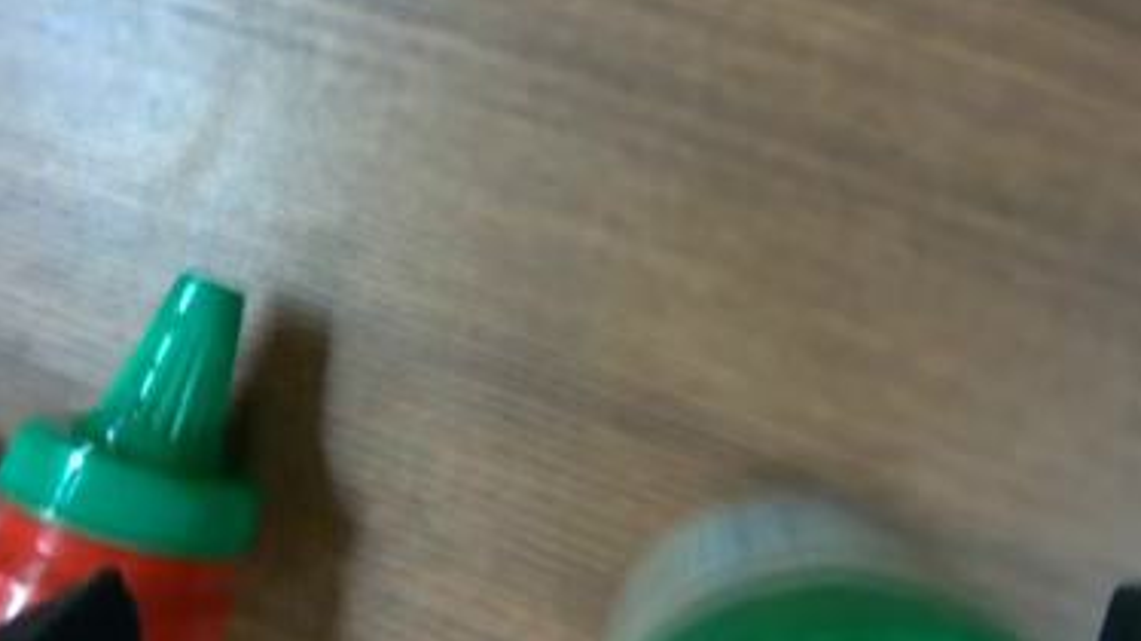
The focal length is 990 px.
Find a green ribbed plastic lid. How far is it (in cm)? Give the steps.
Position in the image: (120, 471)
Endpoints: (112, 542), (192, 276)
Span in the image = sqrt((192 - 112)**2 + (542 - 276)**2) = 278 px
Actual span ~ 4.5 cm
Distance = focal length * actual span / span in the image = 990 * 4.5 / 278 = 16.0 cm
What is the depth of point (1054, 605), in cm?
18.0
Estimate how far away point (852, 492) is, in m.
0.183
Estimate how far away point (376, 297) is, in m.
0.191
